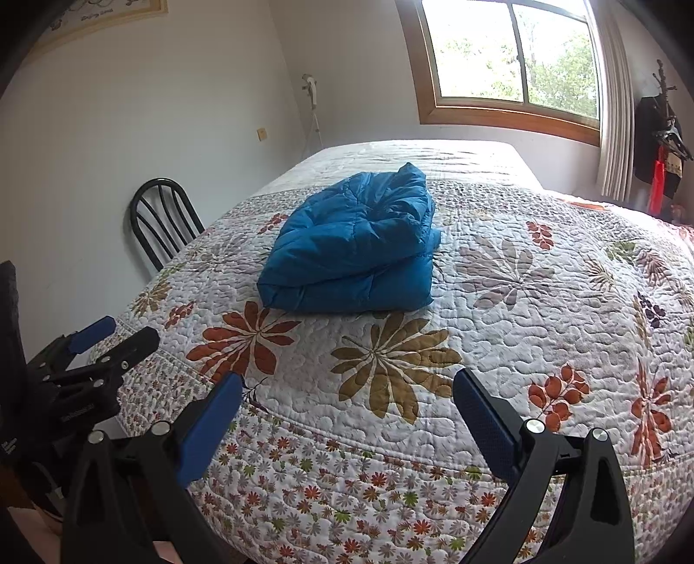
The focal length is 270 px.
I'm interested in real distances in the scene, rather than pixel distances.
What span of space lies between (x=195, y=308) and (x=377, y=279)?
341mm

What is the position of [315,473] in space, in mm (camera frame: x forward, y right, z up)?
(203, -28, -161)

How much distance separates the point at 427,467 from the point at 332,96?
85.26 inches

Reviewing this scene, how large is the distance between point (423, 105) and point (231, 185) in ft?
4.694

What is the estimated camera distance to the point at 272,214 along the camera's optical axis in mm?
693

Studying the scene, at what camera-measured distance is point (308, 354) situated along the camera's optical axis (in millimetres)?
312

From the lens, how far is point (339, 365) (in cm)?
29.1

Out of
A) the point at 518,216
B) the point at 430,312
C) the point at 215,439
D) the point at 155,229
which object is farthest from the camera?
the point at 155,229

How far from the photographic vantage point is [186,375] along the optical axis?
0.325 meters

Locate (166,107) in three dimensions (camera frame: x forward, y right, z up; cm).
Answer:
(86.6, -92.2, 96.5)

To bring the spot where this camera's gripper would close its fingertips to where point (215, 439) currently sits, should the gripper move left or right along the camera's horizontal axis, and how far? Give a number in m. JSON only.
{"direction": "left", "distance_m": 0.052}

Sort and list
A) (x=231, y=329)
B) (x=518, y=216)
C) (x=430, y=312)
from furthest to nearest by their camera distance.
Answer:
(x=518, y=216), (x=231, y=329), (x=430, y=312)

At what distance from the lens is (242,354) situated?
0.336 m

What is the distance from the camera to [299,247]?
315 mm

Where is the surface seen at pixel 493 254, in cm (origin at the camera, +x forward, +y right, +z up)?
(37.5, 23.4, 6.7)

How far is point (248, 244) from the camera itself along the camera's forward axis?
0.586m

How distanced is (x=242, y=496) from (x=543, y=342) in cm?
36.0

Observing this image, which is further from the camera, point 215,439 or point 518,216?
point 518,216

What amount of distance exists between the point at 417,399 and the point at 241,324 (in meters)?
0.274

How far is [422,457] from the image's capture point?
0.197m

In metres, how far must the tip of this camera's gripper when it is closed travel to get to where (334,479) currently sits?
0.143

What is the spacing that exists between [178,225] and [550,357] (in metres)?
1.438

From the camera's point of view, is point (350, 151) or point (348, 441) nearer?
point (348, 441)

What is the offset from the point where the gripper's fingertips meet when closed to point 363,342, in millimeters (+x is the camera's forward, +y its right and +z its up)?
(179, 19, -17)

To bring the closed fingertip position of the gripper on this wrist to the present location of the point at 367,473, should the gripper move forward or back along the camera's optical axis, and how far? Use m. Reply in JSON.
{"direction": "forward", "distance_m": 0.067}

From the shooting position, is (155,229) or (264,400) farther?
(155,229)

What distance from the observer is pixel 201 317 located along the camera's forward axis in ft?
1.374
